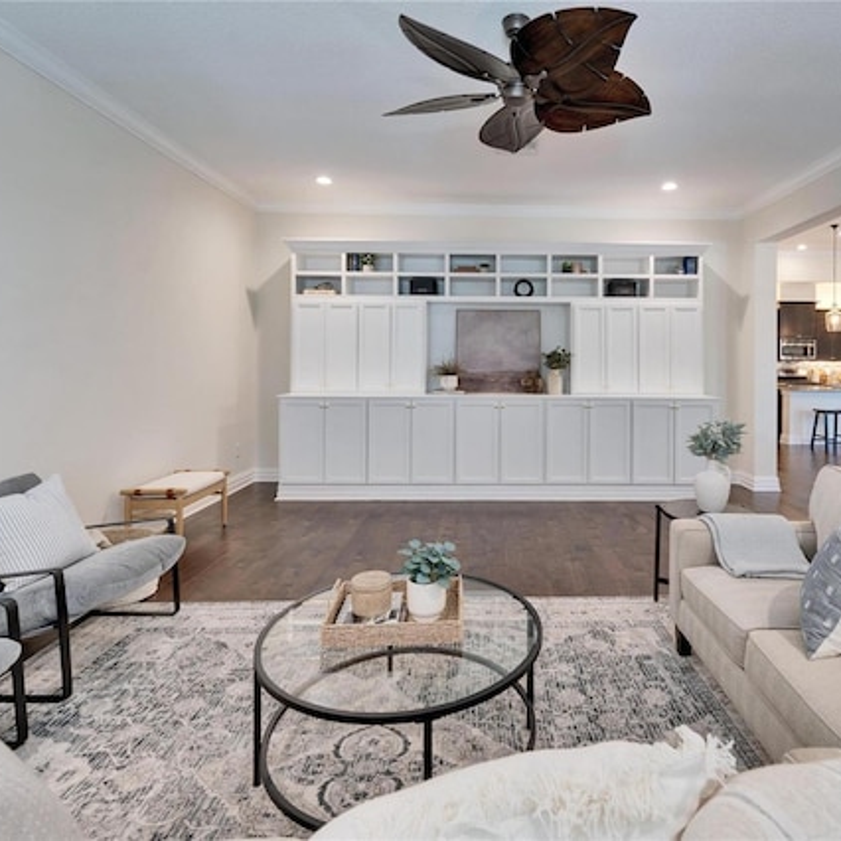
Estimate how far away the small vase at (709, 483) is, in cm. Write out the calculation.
Edges: (712, 459), (712, 513)
Physical size: about 26.6 cm
Apparent size = 513 - 459 = 54 px
Focal length: about 580 px
Depth = focal length * physical size / apparent size = 580 * 26.6 / 54 = 285.7 cm
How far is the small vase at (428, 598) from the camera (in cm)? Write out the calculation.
Edges: (405, 595), (447, 595)
Physical size: about 13.9 cm
Apparent size = 447 - 405 = 42 px
Depth = focal length * physical size / apparent size = 580 * 13.9 / 42 = 192.0 cm
